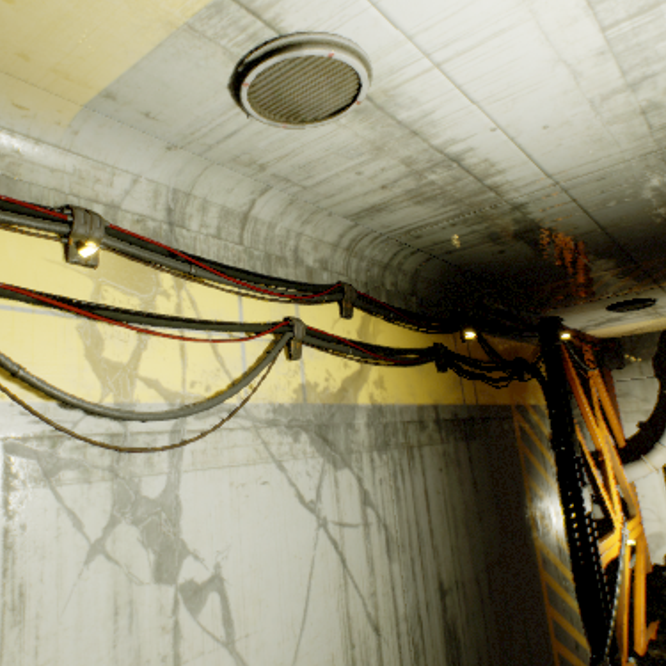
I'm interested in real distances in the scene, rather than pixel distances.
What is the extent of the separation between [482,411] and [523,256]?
2.31m

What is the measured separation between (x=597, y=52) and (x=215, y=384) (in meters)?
3.38

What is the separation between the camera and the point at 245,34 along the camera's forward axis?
9.67 feet

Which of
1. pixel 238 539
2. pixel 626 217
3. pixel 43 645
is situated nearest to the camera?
pixel 43 645

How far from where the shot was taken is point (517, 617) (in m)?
8.01

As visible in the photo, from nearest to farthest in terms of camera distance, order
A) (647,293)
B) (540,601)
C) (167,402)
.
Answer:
(167,402), (540,601), (647,293)

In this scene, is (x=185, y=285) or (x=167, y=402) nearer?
(x=167, y=402)

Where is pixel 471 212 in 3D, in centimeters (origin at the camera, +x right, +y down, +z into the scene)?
(138, -123, 584)

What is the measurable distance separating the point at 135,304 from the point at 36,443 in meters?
1.15

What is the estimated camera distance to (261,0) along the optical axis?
273 cm

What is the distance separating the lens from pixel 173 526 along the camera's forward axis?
12.6 ft

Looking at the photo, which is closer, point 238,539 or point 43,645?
point 43,645

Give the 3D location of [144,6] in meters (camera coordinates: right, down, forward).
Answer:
(-0.93, -1.61, 2.66)

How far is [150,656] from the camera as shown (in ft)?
11.6

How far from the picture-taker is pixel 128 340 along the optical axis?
380 centimetres

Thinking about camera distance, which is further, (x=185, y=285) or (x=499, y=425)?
(x=499, y=425)

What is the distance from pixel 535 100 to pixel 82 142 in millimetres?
3065

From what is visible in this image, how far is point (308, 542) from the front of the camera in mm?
4901

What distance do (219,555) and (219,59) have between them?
3298 mm

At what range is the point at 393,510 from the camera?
19.9 ft

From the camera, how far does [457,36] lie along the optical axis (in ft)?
10.4

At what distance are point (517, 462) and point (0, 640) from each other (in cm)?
777

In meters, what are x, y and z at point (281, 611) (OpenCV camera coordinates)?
(-0.42, 2.16, 4.50)
